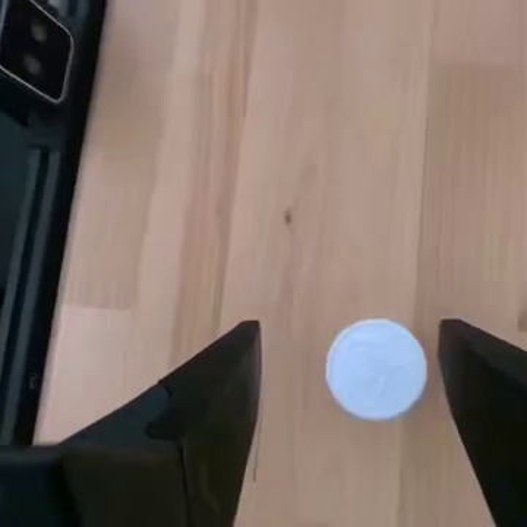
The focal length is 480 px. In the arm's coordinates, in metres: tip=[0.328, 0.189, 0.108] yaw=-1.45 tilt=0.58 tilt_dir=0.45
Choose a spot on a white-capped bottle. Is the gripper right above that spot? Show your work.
White-capped bottle: pixel (376, 369)
Going straight down, the gripper lands at: (381, 348)
Offset right in the picture ≈ -0.002 m
Offset up in the picture ≈ -0.007 m
Picture right, in the arm's axes = (cos(yaw), sin(yaw)) = (cos(-1.45), sin(-1.45)) = (0.121, -0.993)
Picture up, in the arm's axes = (-sin(yaw), cos(yaw)) = (0.993, 0.121)
Move = offset right · picture right + offset up · picture up = -0.002 · (0.121, -0.993) + (-0.007) · (0.993, 0.121) = (-0.007, 0.001) m
Target = tip + move = (0.328, 0.189) + (-0.007, 0.001) = (0.321, 0.190) m
Distance to move = √((-0.007)² + 0.001²) = 0.007 m
Lined up (within 0.02 m)? 0.007 < 0.02, so yes
